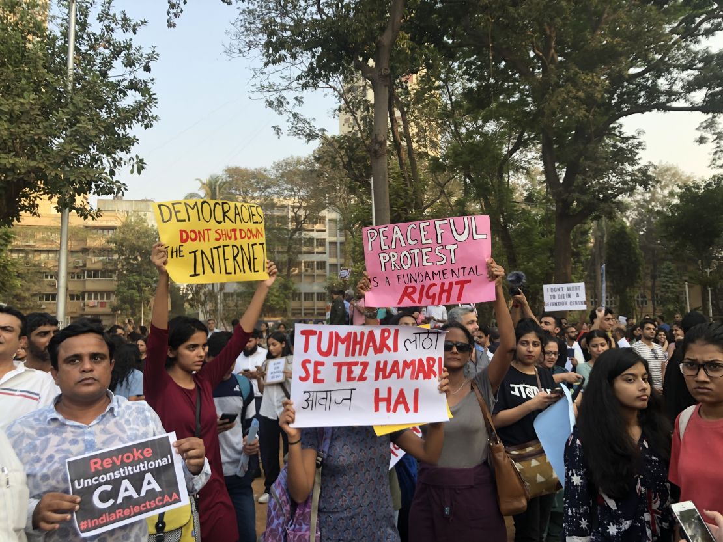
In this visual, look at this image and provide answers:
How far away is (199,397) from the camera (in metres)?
3.78

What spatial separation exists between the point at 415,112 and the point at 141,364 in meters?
20.9

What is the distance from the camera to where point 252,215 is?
478 centimetres

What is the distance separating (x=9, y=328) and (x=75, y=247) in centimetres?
6152

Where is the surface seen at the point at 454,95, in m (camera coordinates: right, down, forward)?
(3.86, -7.29, 26.09)

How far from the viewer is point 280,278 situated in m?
50.2

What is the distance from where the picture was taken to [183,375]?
12.5 feet

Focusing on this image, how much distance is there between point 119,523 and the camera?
8.40ft

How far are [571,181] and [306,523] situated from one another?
19489 millimetres

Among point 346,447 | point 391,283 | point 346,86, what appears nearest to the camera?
point 346,447

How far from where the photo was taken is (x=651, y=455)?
289 cm

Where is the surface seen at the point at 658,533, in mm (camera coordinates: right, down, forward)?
(1320, 1165, 2785)

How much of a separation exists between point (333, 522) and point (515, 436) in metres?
2.04

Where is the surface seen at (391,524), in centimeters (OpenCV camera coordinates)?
(16, 135, 335)

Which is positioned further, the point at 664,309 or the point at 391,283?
the point at 664,309

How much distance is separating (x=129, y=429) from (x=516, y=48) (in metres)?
19.1

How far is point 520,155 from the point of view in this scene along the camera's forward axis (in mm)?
29312

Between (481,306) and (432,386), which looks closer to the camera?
(432,386)

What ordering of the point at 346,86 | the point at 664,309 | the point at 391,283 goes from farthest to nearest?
the point at 664,309 > the point at 346,86 > the point at 391,283

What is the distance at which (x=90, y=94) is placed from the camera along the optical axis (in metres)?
11.9

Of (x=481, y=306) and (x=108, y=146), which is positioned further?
(x=481, y=306)

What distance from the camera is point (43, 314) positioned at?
209 inches

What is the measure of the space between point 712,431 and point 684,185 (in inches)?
1132
